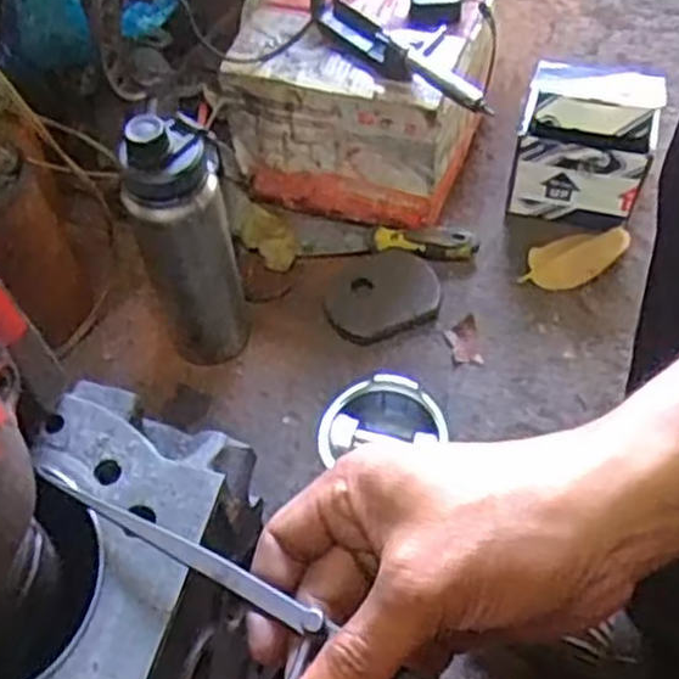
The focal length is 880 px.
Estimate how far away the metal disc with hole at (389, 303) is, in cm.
87.9
